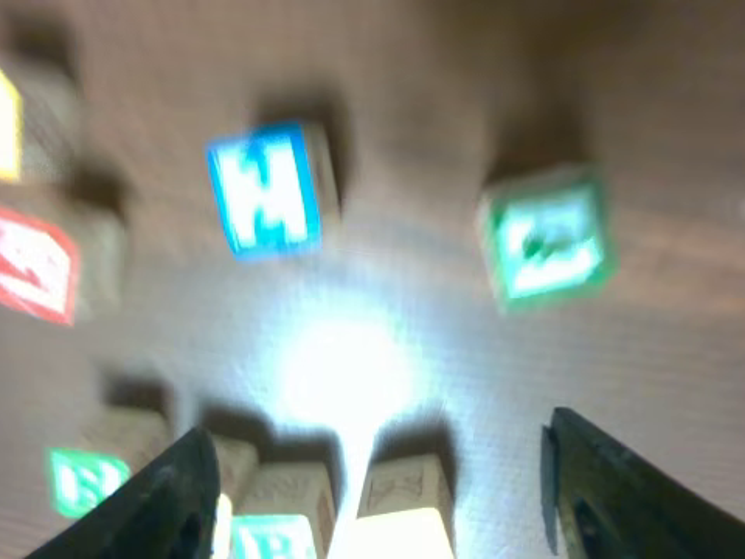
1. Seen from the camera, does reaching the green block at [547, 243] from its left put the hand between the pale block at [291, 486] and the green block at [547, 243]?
Yes.
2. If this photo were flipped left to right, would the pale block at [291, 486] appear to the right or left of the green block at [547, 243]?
Right.
